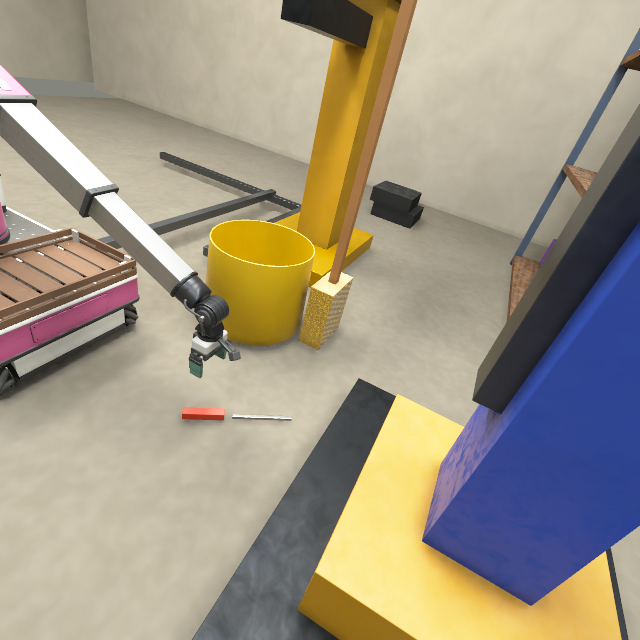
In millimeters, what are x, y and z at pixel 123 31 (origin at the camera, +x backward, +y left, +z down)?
(-4744, 2461, -3614)

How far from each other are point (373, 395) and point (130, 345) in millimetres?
921

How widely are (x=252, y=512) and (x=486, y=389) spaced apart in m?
0.72

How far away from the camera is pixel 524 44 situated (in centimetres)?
317.2

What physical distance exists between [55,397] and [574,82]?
4.16 meters

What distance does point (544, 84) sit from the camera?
322.7cm

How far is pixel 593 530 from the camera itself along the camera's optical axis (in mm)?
585

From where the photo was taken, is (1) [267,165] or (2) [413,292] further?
(1) [267,165]

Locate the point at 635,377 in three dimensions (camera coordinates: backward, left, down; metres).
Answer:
(-0.466, -0.388, 0.071)

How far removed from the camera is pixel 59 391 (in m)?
1.19

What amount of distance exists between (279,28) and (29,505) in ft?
15.17

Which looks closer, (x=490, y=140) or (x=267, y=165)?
(x=490, y=140)

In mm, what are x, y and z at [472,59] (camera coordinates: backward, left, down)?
(-3364, -1355, -2314)

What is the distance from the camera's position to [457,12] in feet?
10.73

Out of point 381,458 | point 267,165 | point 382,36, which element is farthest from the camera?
point 267,165

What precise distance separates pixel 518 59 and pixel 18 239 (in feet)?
12.68

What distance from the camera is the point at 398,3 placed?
1.73 metres

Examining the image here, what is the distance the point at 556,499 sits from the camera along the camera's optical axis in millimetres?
590

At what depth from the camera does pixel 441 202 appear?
3989 mm

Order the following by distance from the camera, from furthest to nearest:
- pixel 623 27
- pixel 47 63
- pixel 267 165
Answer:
pixel 47 63 → pixel 267 165 → pixel 623 27

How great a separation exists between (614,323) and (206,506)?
0.98m

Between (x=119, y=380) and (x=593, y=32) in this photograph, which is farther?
(x=593, y=32)

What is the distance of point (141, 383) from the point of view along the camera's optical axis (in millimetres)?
1286
